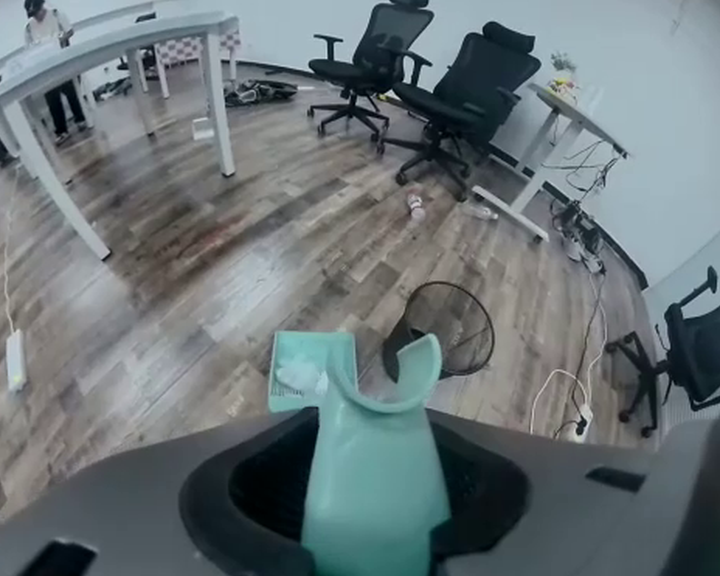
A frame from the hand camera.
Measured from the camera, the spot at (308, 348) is 69 centimetres away.
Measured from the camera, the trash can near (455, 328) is 72 centimetres away.
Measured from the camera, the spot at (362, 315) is 80 centimetres away.
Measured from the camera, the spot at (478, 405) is 70 centimetres away.
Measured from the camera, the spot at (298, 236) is 93 centimetres away.
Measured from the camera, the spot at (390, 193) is 122 centimetres away.
